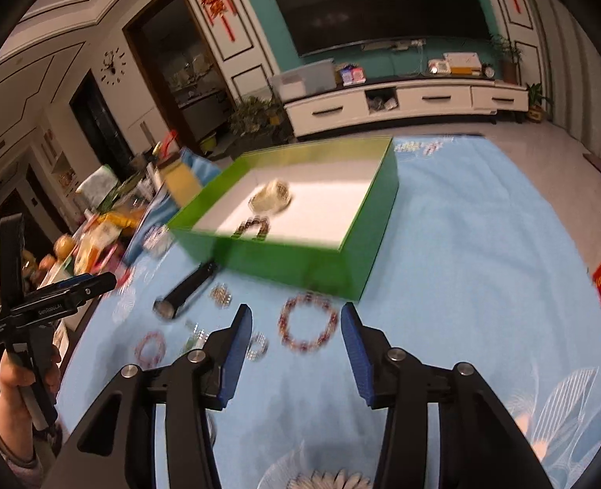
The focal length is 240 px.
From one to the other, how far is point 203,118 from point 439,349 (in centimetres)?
361.0

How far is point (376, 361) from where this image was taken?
75 millimetres

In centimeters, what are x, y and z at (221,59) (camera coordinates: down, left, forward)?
(-165.5, 70.3, 159.7)

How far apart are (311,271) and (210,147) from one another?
10.856ft

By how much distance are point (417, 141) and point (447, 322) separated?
381 millimetres

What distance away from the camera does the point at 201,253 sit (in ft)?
1.008

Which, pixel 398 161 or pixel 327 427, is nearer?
pixel 327 427

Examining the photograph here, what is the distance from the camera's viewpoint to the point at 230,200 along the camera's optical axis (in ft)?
1.366

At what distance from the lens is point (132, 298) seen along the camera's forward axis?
34.4 cm

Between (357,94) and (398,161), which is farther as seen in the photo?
(357,94)

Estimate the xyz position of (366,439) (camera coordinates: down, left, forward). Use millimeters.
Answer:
(138, -48, 125)

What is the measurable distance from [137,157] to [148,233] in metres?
0.253

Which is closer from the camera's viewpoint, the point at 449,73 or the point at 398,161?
the point at 398,161

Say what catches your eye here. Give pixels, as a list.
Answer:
- dark red bracelet (308, 323)

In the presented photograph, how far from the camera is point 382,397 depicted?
0.201 feet

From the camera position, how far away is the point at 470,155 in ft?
1.061

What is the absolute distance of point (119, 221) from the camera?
1.519ft

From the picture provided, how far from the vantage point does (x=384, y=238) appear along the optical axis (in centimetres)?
26.1
